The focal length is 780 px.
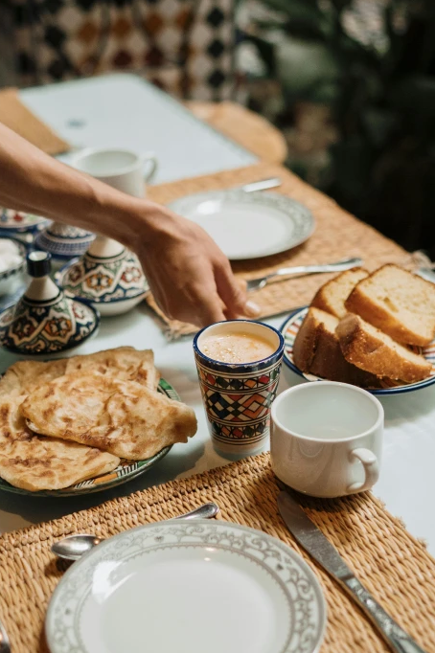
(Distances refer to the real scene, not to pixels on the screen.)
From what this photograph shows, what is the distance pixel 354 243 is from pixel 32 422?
32.5 inches

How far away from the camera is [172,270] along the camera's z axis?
3.86 feet

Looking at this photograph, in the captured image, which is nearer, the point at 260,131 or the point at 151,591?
the point at 151,591

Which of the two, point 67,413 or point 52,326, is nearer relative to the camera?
point 67,413

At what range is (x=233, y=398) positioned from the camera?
962 mm

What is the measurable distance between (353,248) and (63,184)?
640 mm

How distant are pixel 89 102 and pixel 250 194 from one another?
0.92m

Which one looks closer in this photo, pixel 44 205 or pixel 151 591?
pixel 151 591

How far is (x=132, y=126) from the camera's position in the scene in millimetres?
2189

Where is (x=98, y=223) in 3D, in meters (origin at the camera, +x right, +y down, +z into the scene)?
(-0.18, -0.16, 1.19)

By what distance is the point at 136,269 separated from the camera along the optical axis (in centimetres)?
135

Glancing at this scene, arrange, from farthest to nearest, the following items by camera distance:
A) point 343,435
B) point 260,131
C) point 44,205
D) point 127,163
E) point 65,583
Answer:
point 260,131 → point 127,163 → point 44,205 → point 343,435 → point 65,583

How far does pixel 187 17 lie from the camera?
3.77m

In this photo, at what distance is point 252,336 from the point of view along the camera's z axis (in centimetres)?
103

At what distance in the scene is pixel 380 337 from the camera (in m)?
1.09

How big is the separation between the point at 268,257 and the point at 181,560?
0.82 m

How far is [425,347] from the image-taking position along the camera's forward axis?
3.86 ft

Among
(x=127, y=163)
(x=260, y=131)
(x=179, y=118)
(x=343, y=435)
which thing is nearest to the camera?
(x=343, y=435)

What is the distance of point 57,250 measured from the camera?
147cm

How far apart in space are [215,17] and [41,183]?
3.01m

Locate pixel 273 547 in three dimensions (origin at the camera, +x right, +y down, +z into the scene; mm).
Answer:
(57, 225, 794)

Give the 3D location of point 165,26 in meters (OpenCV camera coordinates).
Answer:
(-0.25, -1.46, 3.75)

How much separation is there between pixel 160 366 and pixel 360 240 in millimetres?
569
